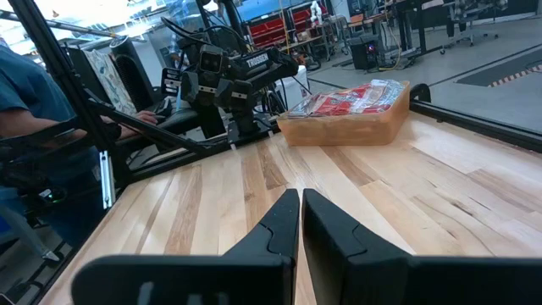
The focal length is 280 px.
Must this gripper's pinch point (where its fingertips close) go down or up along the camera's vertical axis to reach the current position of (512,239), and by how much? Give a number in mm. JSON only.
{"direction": "down", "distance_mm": 67}

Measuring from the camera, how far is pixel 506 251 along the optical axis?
0.263 m

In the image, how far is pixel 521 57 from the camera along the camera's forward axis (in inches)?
128.26

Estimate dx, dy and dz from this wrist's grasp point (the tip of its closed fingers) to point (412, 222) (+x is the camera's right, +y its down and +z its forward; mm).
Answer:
(157, 64, 221)

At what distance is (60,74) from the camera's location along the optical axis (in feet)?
2.152

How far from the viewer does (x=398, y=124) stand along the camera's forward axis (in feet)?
1.822

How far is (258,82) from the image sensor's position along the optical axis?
78.9 centimetres

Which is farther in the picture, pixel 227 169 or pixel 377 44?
pixel 377 44

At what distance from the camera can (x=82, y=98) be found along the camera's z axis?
0.696 m

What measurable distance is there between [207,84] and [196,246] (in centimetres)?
35.2

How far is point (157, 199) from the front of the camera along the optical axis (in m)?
0.619

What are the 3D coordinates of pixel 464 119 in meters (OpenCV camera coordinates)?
(0.350, -0.063, 0.500)

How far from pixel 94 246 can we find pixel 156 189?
7.73 inches

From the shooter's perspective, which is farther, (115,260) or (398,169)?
(398,169)

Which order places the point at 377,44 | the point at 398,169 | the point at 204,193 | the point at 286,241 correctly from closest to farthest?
the point at 286,241 → the point at 398,169 → the point at 204,193 → the point at 377,44

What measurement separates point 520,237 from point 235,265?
0.352m

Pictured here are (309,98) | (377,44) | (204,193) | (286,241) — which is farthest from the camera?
(377,44)

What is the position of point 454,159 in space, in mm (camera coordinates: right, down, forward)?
(278, 8, 419)

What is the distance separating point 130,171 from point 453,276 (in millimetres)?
902

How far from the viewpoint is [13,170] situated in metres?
0.744

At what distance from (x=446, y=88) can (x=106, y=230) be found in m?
3.508

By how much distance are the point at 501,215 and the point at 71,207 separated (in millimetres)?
1052

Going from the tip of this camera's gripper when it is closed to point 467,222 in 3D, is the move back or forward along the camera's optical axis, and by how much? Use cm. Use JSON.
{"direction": "forward", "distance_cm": 19.7}

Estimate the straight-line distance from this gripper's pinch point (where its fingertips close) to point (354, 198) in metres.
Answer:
0.317

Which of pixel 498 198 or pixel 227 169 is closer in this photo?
pixel 498 198

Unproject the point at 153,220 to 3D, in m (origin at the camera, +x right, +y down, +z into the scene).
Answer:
(-0.233, 0.128, 0.531)

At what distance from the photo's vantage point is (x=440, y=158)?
435 mm
